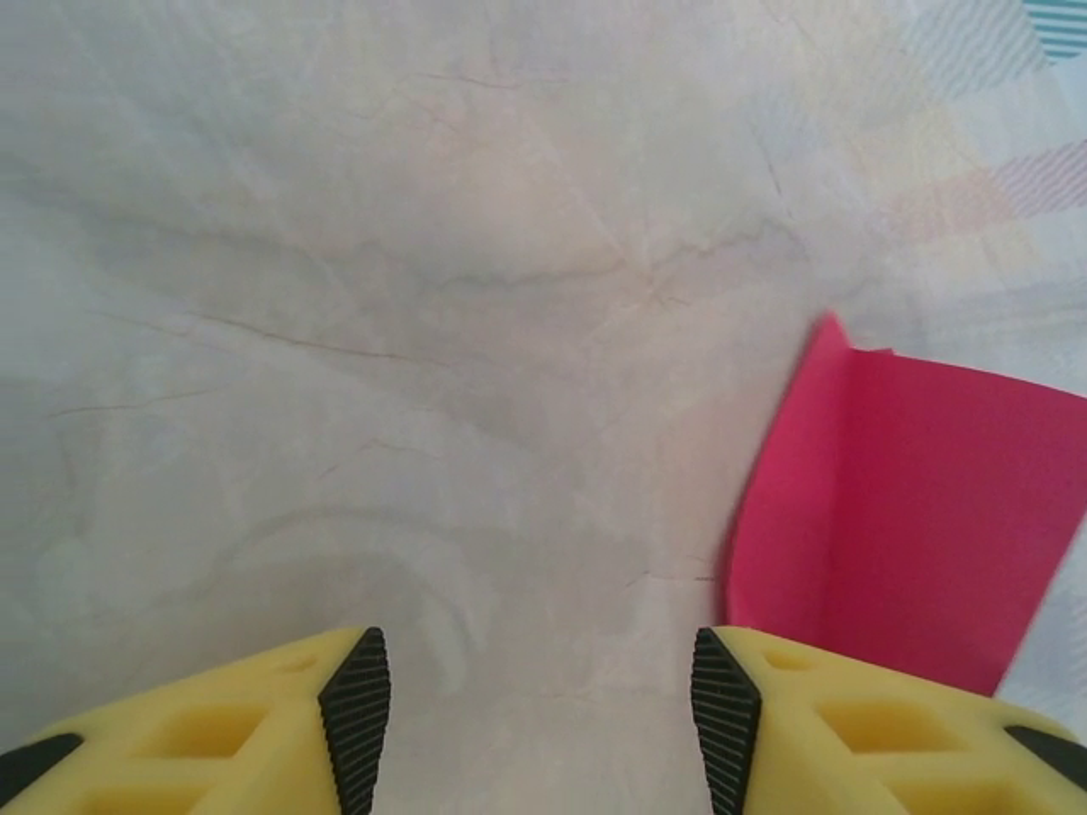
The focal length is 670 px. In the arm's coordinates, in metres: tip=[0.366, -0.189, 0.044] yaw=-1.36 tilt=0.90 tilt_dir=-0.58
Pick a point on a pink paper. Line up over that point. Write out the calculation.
Pink paper: pixel (911, 510)
Spot straight below the gripper: (436, 634)
Error right in the image ≈ 0.135 m
Error up in the image ≈ 0.019 m
Image right, in the arm's axes = (cos(yaw), sin(yaw)) = (cos(-1.36), sin(-1.36)) = (0.209, -0.978)
Image up, in the arm's axes = (-sin(yaw), cos(yaw)) = (0.978, 0.209)
Move = error right × image right + error up × image up = 0.135 × (0.209, -0.978) + 0.019 × (0.978, 0.209) = (0.047, -0.128) m
New position = tip + move = (0.366, -0.189) + (0.047, -0.128) = (0.413, -0.317) m
Length of the move = √(0.047² + (-0.128)²) = 0.136 m
Lined up already (within 0.02 m)? 0.136 ≥ 0.02, so no
